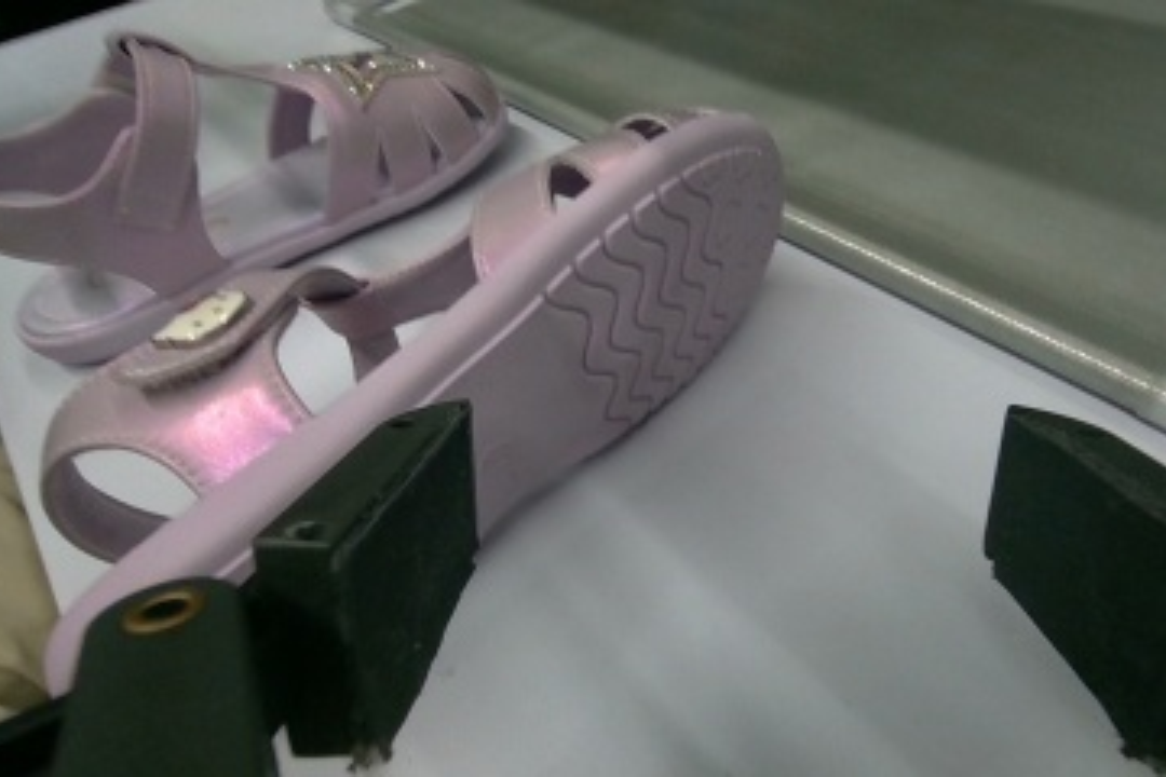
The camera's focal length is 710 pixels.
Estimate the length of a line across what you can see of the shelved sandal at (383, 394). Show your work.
Physical size ≈ 16.3 cm
Opposite edges: (61, 527), (774, 234)
Size in pixels = sqrt((774 - 61)^2 + (527 - 234)^2) = 771 px
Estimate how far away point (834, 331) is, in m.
0.194
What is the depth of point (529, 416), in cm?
14.1
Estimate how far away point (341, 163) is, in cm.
24.2
